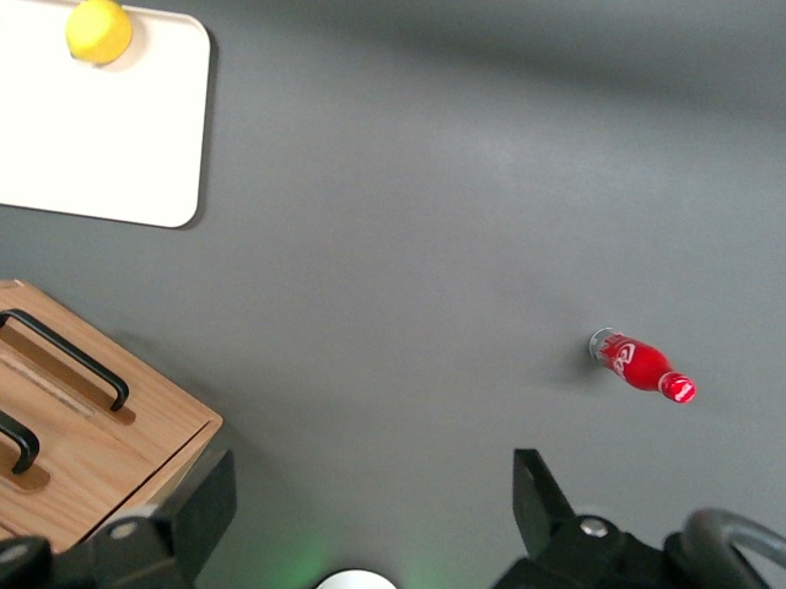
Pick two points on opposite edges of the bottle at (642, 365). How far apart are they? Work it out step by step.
True size ~ 4.8 cm
Edge pixels: (630, 384), (654, 349)
Apparent size = sqrt((654 - 630)**2 + (384 - 349)**2) = 42 px
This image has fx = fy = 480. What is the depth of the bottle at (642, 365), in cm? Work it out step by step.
Distance = focal length * true size / apparent size = 480 * 4.8 / 42 = 54.9 cm
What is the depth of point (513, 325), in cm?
64.8
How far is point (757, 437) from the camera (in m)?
0.67
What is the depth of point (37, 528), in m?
0.34
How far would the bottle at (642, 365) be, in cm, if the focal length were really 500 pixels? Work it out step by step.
Distance = focal length * true size / apparent size = 500 * 4.8 / 42 = 57.1 cm
